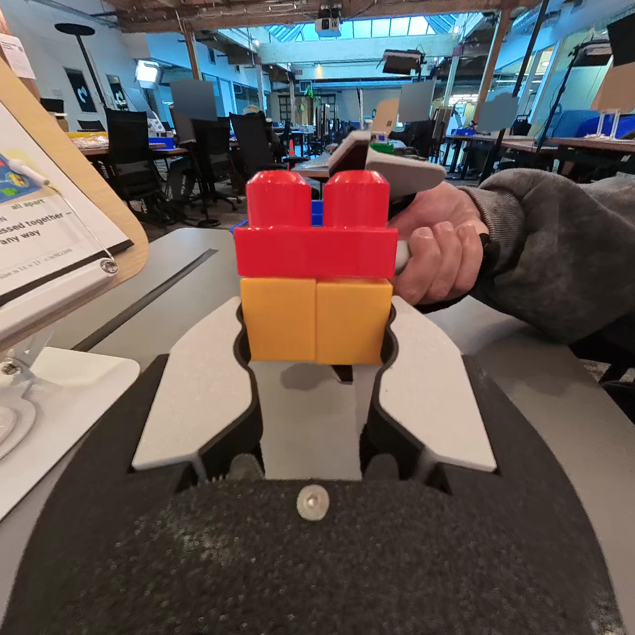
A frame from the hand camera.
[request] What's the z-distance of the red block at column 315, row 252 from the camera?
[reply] Approximately 10.4 cm.
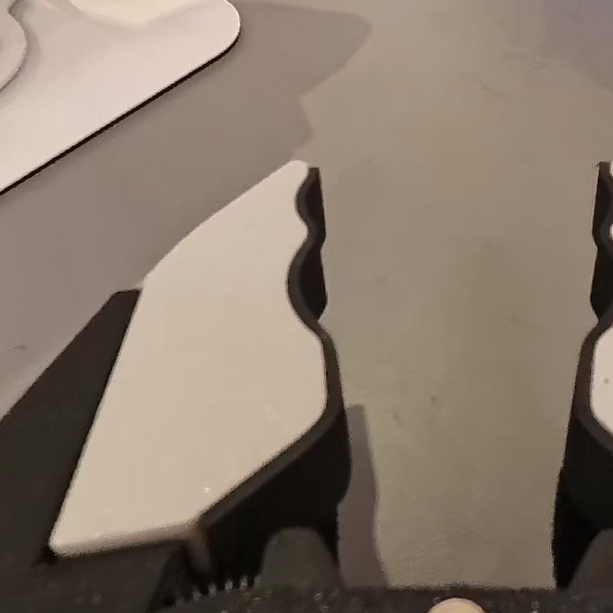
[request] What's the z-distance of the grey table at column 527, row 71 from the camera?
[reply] Approximately 25.3 cm.
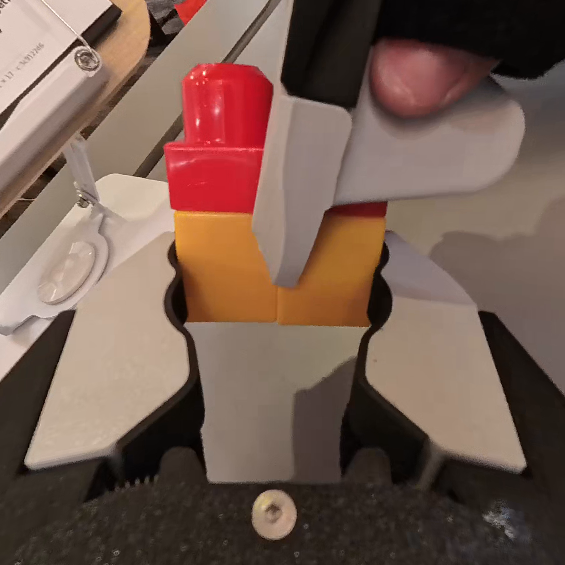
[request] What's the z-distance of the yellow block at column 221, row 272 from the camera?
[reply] Approximately 11.4 cm.
